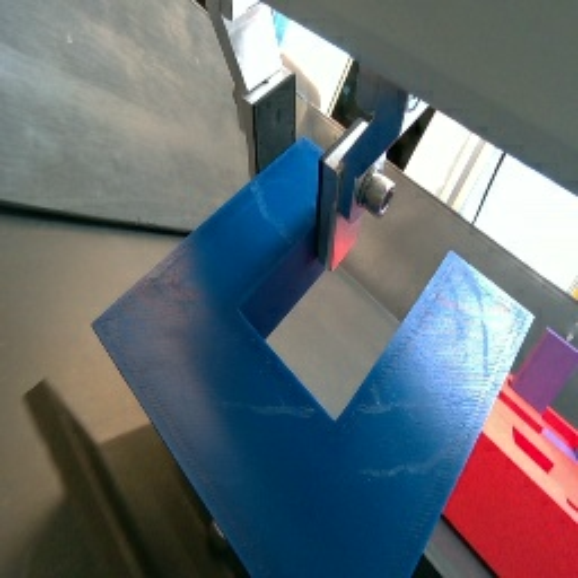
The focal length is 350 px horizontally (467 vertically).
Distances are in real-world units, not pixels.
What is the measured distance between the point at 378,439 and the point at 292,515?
39 mm

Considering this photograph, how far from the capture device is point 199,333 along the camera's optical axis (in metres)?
0.156

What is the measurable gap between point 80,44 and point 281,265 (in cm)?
21.9

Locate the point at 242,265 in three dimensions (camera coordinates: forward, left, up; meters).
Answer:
(0.174, 0.020, 0.009)

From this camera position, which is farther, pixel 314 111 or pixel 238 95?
pixel 314 111

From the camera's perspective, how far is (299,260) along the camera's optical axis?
7.24 inches

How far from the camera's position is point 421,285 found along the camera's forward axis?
0.521 m

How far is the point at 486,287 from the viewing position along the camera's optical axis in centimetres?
16.8

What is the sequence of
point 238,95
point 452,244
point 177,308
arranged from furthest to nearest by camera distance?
point 452,244 → point 238,95 → point 177,308

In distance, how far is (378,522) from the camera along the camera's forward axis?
4.79 inches

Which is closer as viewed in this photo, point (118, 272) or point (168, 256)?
point (168, 256)

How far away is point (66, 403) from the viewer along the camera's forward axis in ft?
0.479

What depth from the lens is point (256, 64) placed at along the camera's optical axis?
18.0cm

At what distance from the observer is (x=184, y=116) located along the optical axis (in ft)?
1.138

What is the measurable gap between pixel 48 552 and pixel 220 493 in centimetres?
5.3

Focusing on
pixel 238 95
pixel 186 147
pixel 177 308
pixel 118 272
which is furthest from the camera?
pixel 186 147

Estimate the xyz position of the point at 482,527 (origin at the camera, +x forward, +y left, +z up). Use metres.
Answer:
(0.218, -0.125, -0.112)

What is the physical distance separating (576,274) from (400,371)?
147.3 centimetres

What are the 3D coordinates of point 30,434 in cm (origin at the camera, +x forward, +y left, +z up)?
(12.9, 9.3, -4.1)

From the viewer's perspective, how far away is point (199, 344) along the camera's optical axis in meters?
0.154

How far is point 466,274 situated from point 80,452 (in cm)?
16.9

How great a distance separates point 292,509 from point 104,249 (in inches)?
7.54

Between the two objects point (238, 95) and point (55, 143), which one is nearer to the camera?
point (238, 95)
